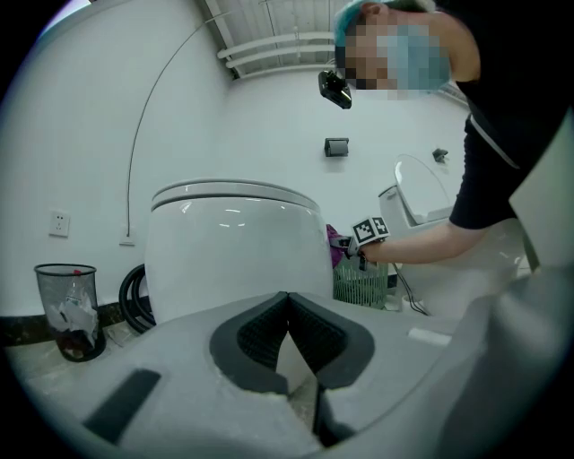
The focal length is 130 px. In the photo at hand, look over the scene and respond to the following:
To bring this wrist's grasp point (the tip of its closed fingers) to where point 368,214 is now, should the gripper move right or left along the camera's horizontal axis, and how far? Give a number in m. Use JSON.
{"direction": "right", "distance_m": 0.552}

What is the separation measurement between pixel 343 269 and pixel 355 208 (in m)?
0.48

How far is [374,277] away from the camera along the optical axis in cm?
54.8

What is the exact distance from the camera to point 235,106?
1163 millimetres

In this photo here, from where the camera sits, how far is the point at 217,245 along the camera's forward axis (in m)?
0.14

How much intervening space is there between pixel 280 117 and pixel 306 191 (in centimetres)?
78.1

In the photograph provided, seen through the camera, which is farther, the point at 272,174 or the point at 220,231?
the point at 272,174

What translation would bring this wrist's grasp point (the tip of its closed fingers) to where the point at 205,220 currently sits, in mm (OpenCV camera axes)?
(-97, -62, 28)

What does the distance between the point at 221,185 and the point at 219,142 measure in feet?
4.60

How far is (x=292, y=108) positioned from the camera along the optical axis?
1034 mm

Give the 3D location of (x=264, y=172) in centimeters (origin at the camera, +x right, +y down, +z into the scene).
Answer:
(-17.5, -43.3, 100.7)

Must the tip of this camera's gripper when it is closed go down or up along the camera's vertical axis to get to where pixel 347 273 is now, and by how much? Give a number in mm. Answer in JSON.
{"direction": "down", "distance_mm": 160}

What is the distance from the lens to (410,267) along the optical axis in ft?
1.62

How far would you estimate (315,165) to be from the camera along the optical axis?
946mm

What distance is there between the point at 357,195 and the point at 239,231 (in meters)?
0.94

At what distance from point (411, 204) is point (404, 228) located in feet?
0.38

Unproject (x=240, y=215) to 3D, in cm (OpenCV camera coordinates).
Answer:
(-5.0, -1.4, 14.3)

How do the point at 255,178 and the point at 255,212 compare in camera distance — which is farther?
the point at 255,178

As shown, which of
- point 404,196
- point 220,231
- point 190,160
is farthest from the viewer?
point 190,160

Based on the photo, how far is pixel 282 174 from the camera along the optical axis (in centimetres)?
98.1

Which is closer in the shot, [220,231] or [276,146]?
[220,231]

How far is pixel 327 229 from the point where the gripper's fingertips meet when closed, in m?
0.40

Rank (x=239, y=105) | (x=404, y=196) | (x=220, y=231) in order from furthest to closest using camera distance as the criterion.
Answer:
1. (x=239, y=105)
2. (x=404, y=196)
3. (x=220, y=231)

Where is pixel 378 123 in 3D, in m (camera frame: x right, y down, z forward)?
(0.818, -0.931, 0.887)

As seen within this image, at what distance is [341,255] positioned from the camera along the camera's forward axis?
465 mm

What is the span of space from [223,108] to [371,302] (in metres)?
2.16

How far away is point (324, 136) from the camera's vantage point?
955mm
